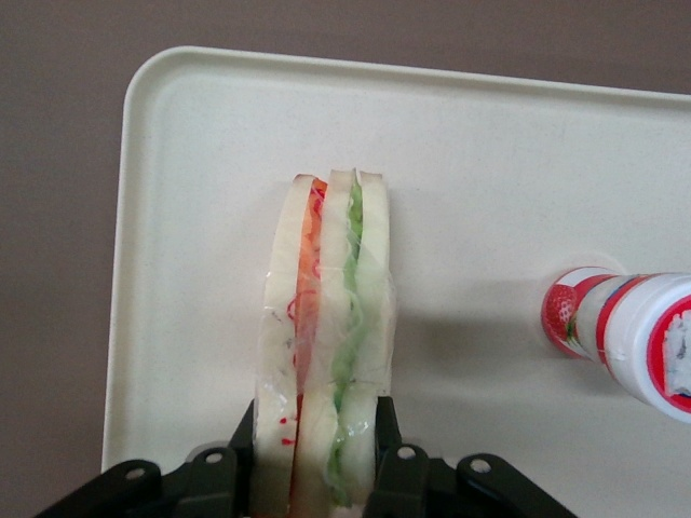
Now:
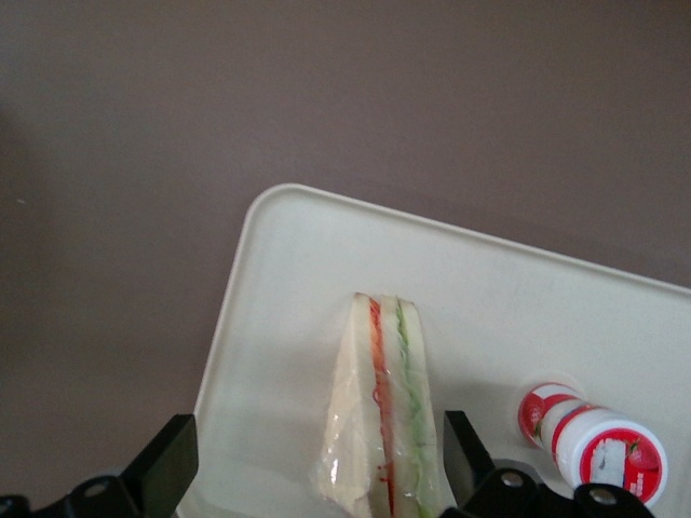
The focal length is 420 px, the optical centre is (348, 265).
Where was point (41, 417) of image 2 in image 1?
out of view
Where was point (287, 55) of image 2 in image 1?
out of view
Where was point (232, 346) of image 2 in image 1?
[143, 287]
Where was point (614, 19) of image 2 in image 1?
out of view
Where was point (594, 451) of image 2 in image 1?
[666, 334]
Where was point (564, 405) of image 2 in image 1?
[603, 286]
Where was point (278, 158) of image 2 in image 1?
[157, 17]
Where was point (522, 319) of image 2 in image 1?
[528, 187]
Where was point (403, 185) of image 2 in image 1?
[336, 26]
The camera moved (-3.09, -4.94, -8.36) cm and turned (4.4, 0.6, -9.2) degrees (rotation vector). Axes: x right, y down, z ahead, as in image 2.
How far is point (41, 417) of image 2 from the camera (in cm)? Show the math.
Match in image 1: out of view, so can't triangulate
Estimated depth ~ 31.4 cm
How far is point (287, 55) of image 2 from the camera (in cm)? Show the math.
Match in image 1: out of view, so can't triangulate
Estimated depth ~ 31.6 cm
